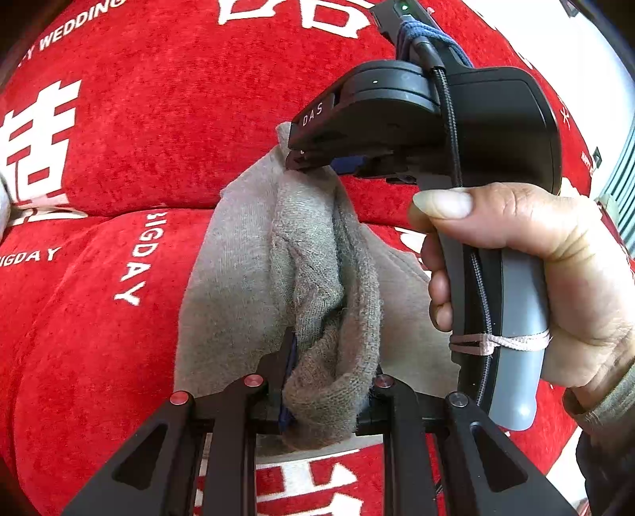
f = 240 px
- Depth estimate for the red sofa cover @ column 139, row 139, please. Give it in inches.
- 9.5 inches
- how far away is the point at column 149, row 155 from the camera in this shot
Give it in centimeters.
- 26.1 centimeters
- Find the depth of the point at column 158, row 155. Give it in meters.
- 0.266 meters
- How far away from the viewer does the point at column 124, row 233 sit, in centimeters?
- 27.5 centimeters
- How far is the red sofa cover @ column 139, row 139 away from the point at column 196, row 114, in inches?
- 3.8 inches
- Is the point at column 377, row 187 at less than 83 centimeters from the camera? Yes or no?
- yes
